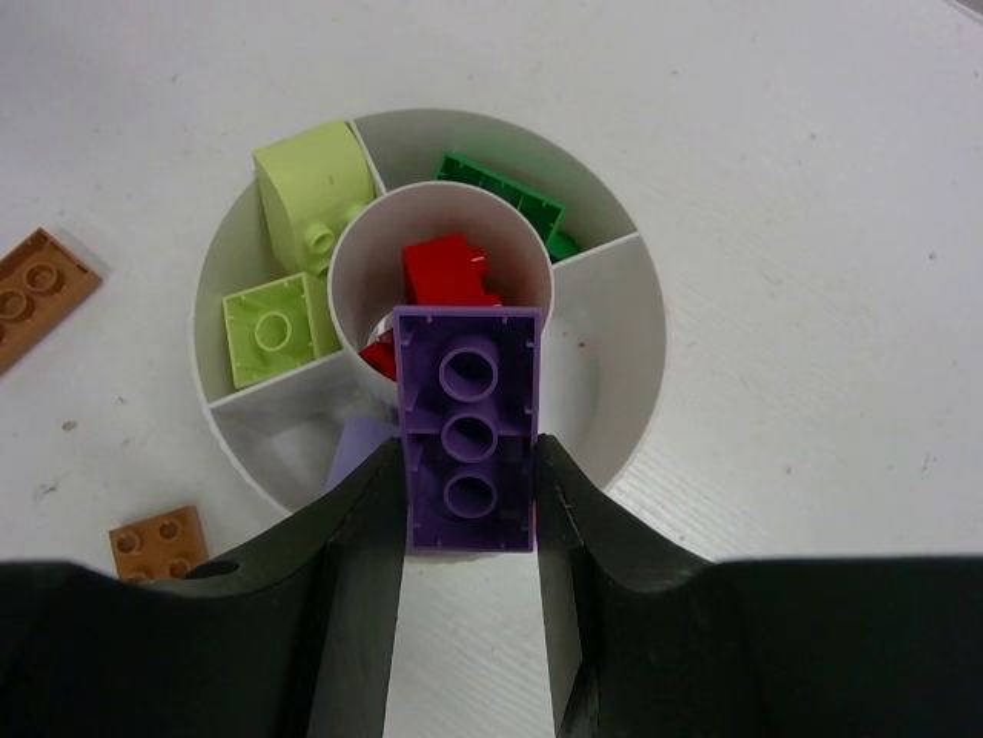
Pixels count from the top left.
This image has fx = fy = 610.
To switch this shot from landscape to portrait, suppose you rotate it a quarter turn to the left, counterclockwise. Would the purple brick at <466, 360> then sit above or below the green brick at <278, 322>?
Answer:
above
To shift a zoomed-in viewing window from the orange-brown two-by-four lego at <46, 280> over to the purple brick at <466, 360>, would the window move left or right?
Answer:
right
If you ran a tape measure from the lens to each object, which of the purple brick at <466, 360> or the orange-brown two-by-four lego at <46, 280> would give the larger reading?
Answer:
the orange-brown two-by-four lego
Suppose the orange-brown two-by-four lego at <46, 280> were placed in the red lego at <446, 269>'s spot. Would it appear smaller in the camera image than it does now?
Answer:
no
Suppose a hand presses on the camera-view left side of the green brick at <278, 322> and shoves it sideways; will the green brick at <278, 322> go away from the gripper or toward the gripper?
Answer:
toward the gripper
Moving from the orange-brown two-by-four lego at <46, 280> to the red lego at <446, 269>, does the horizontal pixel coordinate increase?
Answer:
yes
